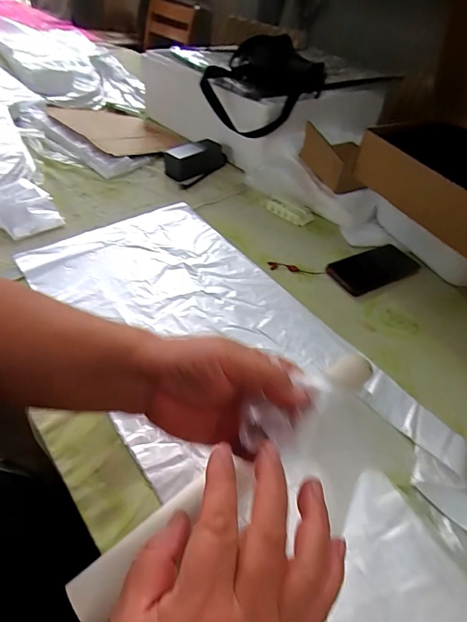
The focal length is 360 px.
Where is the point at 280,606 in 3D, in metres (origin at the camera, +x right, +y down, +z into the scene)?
(0.023, 0.146, 0.177)

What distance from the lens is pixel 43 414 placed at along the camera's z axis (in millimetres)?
387

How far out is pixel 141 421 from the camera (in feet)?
1.288

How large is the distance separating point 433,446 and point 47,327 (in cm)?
40.9

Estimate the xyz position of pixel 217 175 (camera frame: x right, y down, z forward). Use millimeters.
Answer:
(-37, -309, 813)

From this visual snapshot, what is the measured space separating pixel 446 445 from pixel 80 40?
1.562 m

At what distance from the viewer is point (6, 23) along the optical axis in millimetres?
1250

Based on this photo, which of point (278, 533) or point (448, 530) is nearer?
point (278, 533)

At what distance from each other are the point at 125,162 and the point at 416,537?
0.815 metres

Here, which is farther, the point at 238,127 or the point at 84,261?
the point at 238,127

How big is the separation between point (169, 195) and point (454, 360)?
579mm

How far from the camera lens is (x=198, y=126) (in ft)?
2.789

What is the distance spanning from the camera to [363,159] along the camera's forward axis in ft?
2.013

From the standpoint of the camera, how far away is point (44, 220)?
62.5 centimetres

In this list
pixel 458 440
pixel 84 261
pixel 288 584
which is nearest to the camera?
pixel 288 584

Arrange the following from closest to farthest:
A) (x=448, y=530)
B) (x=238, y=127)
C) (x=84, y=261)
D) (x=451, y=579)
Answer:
(x=451, y=579)
(x=448, y=530)
(x=84, y=261)
(x=238, y=127)

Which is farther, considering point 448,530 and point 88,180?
point 88,180

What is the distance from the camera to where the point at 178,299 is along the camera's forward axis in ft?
1.741

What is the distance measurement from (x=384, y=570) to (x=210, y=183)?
28.08 inches

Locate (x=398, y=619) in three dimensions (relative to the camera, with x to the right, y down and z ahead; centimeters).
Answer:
(13.4, 25.0, 28.9)

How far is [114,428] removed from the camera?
1.256ft

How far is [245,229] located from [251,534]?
56.4 centimetres

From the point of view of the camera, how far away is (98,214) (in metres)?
0.672
